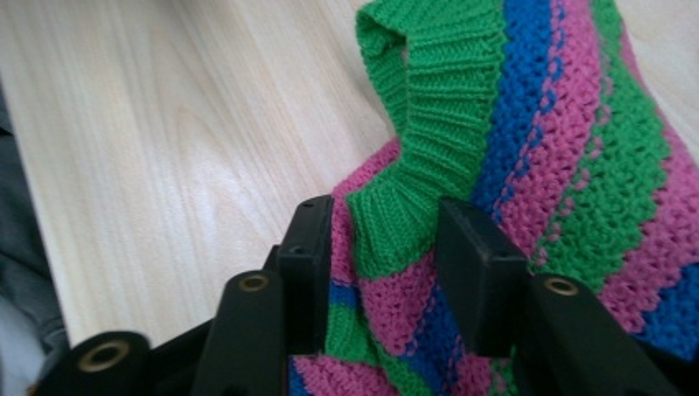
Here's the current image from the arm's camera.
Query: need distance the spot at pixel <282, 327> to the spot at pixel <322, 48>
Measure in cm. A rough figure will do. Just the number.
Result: 12
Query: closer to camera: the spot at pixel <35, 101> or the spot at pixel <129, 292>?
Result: spot at pixel <129, 292>
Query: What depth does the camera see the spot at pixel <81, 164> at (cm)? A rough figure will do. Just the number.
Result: 14
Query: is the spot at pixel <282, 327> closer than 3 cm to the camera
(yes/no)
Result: no
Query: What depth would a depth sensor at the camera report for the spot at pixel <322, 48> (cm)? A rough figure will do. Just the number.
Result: 14
